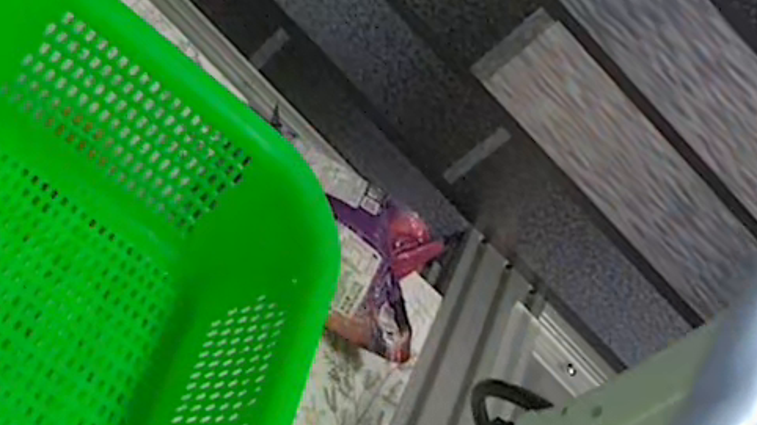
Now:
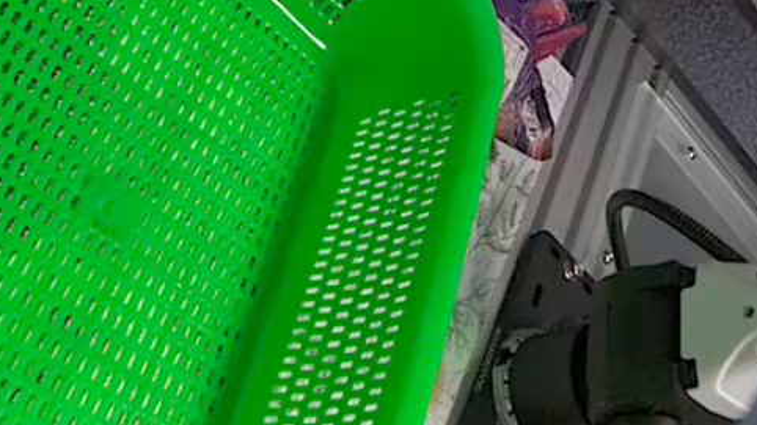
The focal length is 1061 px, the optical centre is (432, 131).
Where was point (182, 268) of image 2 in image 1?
out of view
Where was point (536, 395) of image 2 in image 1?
out of view
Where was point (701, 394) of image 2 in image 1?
out of view
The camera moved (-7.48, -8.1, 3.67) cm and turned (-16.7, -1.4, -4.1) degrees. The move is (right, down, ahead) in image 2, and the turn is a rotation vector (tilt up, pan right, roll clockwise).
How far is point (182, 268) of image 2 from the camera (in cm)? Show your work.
Same point in image 1: out of view, so can't triangulate
Depth ≈ 50.5 cm
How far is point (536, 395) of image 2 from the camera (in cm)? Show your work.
Same point in image 1: out of view, so can't triangulate
Depth ≈ 59.2 cm
